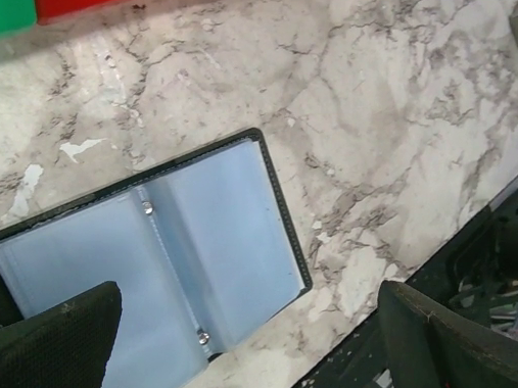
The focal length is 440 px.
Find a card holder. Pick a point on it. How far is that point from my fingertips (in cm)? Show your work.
Where the fingertips would meet: pixel (249, 290), depth ≈ 14.9 cm
Card holder: pixel (181, 234), depth ≈ 21.4 cm
Forward = object depth - fingertip depth = 21.4 - 14.9 = 6.5 cm
Right of the fingertips ≈ -3.6 cm
Down from the fingertips ≈ -1.9 cm
Straight-line distance = √(forward² + right² + down²) = √(6.5² + (-3.6)² + (-1.9)²) = 7.7 cm
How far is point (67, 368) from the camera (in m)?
0.109
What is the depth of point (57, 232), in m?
0.177
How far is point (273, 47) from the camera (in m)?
0.263
